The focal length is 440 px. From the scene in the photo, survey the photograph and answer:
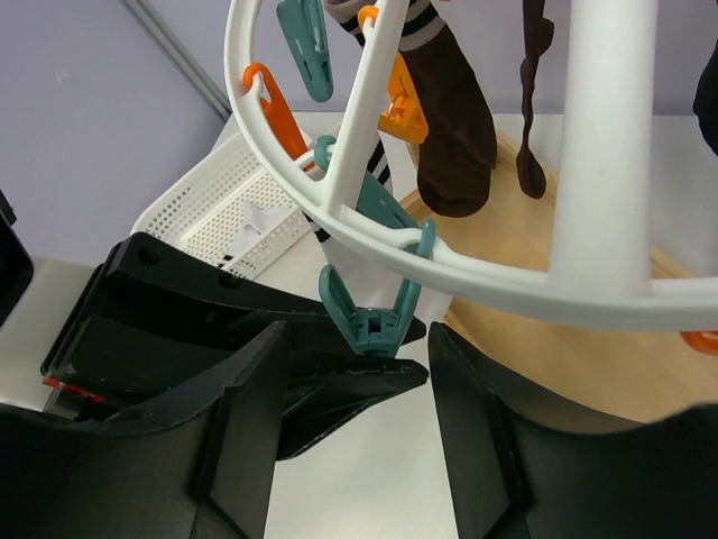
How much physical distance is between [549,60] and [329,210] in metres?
0.597

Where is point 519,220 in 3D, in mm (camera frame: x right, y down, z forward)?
(216, -74, 605)

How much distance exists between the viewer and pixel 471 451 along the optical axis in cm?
9.1

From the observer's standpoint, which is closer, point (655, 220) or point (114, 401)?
point (114, 401)

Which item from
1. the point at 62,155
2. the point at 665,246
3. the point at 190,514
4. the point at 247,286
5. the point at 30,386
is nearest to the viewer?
the point at 190,514

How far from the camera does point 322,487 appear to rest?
1.787 ft

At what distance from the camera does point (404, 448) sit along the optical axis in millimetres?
531

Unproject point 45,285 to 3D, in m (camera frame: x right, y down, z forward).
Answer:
(-0.117, 0.004, 0.159)

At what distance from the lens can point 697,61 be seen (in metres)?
0.525

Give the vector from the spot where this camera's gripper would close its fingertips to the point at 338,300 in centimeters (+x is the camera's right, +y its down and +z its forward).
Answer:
(-0.7, -1.1, 0.0)

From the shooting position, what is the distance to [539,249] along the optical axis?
0.578m

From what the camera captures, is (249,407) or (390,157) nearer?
(249,407)

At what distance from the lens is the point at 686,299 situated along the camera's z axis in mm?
98

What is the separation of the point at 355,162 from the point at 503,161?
56.6 cm

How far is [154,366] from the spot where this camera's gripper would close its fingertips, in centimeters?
7.2

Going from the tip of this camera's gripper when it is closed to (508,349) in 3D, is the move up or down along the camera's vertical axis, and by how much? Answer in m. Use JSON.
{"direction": "down", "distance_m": 0.073}

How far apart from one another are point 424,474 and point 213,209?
60.0cm

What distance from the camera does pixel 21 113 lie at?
2.156ft

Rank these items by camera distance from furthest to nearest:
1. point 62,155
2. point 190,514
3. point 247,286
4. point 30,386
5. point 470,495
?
point 62,155
point 247,286
point 30,386
point 470,495
point 190,514

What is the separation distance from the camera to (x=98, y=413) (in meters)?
0.155

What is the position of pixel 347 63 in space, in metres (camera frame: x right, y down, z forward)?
(-0.027, -0.353, 0.732)

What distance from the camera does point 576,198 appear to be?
11.3 cm

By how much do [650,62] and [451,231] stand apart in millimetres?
521

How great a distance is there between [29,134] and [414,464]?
74.2cm

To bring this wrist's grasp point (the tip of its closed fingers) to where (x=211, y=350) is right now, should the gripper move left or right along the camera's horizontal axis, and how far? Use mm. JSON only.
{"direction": "left", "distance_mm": 55}

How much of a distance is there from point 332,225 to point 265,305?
64 mm

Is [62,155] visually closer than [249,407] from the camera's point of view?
No
